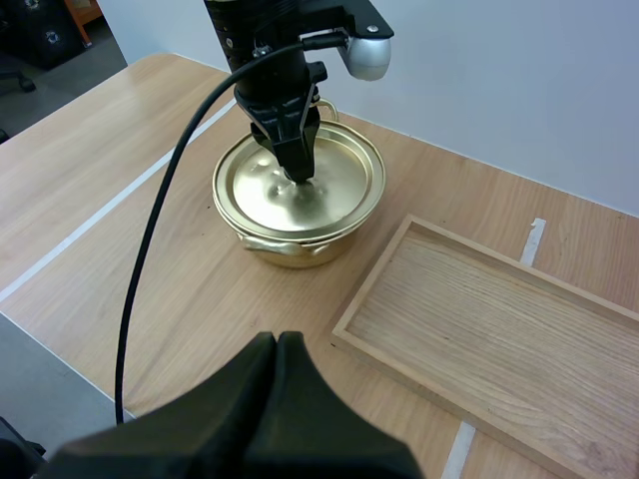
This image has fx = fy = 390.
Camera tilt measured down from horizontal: 54 degrees
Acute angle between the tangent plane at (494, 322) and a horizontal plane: 1 degree
